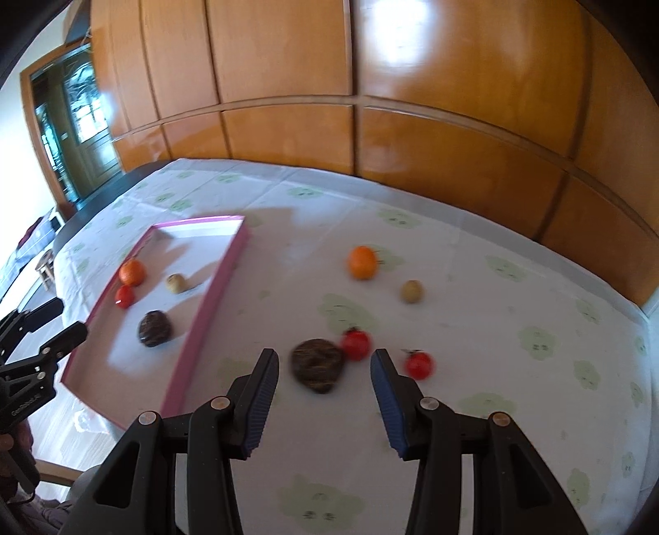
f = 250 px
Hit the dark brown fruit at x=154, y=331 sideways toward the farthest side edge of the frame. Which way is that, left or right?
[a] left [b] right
b
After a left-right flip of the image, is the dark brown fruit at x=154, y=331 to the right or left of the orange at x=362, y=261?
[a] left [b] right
b
